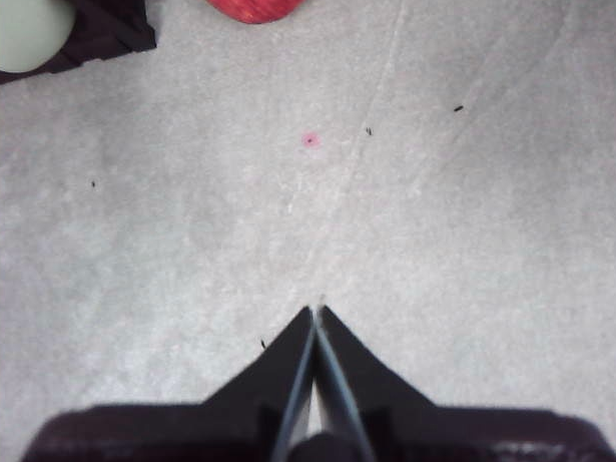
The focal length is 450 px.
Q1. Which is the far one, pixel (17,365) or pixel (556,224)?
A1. pixel (17,365)

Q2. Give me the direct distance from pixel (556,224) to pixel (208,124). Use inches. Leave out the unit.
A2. 8.8

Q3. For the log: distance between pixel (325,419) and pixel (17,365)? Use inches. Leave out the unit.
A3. 12.7

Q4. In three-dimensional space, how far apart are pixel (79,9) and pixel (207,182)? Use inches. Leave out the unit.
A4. 4.8

